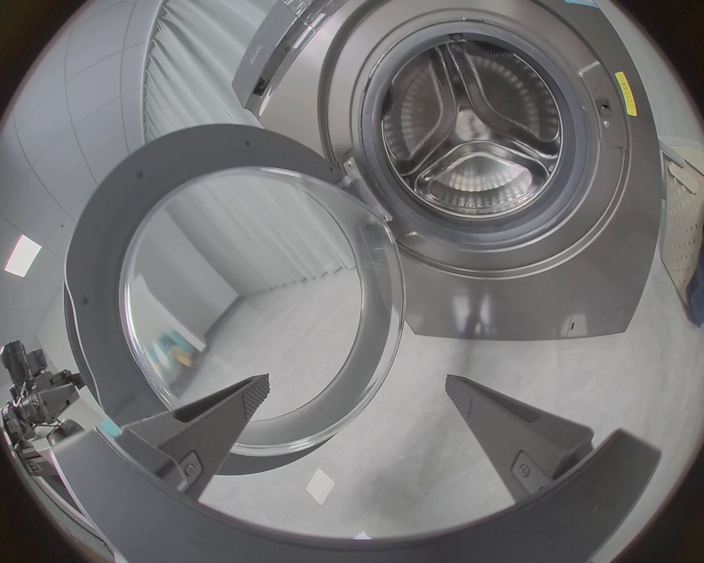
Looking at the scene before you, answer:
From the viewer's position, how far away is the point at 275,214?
1287mm

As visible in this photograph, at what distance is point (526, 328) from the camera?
33.0 cm

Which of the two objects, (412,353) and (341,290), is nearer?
(412,353)

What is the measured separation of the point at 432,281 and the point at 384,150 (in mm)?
272

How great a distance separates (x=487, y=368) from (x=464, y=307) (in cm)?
17.8

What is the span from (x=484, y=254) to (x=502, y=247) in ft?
0.114

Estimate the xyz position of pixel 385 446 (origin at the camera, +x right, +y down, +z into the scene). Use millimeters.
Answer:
(82, 416, 387)

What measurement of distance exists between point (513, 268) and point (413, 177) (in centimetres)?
38.2

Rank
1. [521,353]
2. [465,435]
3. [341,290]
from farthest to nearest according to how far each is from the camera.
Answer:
[341,290]
[521,353]
[465,435]

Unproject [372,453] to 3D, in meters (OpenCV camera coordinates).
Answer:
(0.052, 0.442, 0.385)

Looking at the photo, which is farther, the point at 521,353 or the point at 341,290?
the point at 341,290

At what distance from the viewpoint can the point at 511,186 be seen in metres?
0.365

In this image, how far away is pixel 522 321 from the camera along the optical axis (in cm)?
32.4

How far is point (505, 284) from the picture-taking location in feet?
0.976

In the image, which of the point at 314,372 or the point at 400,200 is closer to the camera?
the point at 400,200

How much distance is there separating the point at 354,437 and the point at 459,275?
20.00 inches

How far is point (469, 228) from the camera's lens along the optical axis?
292 millimetres

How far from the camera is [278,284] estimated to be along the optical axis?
80.16 inches

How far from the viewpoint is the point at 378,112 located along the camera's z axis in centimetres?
22.2

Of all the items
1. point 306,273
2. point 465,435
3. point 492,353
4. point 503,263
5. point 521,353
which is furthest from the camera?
point 306,273

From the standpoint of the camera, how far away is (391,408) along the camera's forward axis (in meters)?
0.465

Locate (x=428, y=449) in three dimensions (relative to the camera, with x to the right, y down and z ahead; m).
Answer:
(0.172, 0.379, 0.328)

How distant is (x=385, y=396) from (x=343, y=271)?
1.038 meters
